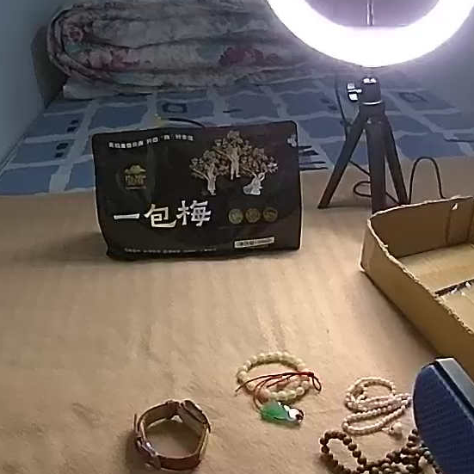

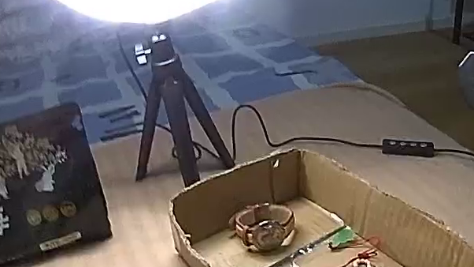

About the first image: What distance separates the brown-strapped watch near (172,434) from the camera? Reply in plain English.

Along the camera's viewing axis, the brown-strapped watch near (172,434) is 39.6 centimetres out.

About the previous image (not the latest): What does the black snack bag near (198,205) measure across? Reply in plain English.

To fit around the black snack bag near (198,205), the fingers should spread 15.0 centimetres.

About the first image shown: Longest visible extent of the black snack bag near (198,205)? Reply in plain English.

The span of the black snack bag near (198,205) along its longest direction is 23.9 centimetres.

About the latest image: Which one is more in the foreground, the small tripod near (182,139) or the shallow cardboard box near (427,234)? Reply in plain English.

Between the small tripod near (182,139) and the shallow cardboard box near (427,234), the one closer to the camera is the shallow cardboard box.

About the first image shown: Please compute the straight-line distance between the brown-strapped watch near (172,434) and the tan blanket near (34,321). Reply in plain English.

Straight-line distance, the brown-strapped watch near (172,434) to the tan blanket near (34,321): 21.3 centimetres.

